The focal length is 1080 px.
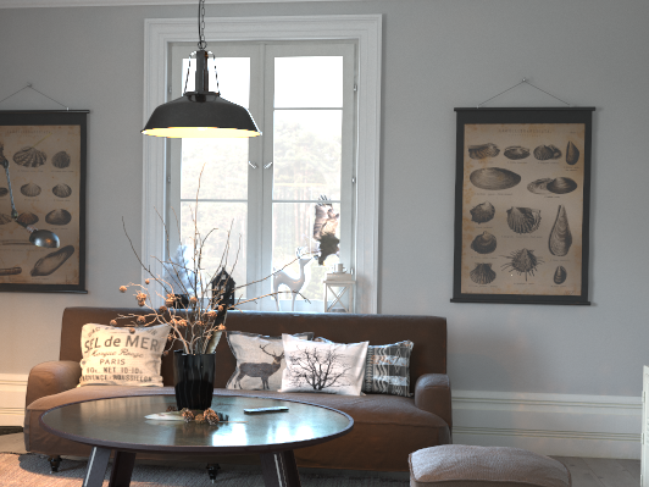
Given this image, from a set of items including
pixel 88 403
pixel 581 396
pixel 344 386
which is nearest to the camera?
pixel 88 403

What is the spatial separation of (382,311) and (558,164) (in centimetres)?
132

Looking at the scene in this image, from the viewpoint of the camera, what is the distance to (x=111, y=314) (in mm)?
6010

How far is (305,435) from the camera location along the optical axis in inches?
162

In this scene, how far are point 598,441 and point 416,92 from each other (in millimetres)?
2274

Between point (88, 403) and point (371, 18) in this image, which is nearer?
point (88, 403)

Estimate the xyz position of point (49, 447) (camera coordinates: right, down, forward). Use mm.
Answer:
(-1372, 1019, 5286)

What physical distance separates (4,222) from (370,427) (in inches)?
111

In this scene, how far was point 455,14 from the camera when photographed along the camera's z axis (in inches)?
254

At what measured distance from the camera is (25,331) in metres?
6.65

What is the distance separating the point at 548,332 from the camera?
21.1 ft

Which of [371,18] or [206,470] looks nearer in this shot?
[206,470]

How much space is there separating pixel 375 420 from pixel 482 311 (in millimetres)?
1506

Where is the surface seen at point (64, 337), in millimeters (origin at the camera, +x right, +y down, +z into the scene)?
(-1471, 532, 6007)

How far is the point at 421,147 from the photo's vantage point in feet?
21.3

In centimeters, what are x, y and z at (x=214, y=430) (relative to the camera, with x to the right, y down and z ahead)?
(-43, 72, 417)

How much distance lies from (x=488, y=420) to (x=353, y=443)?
1.50 m

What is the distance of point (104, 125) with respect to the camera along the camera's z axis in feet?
21.7

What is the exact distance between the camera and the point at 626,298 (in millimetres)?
6406

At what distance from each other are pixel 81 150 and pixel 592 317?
3201 millimetres

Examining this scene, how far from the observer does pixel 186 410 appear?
4326 millimetres

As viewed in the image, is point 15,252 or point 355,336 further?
point 15,252

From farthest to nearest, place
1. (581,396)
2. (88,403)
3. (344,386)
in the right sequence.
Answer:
(581,396)
(344,386)
(88,403)
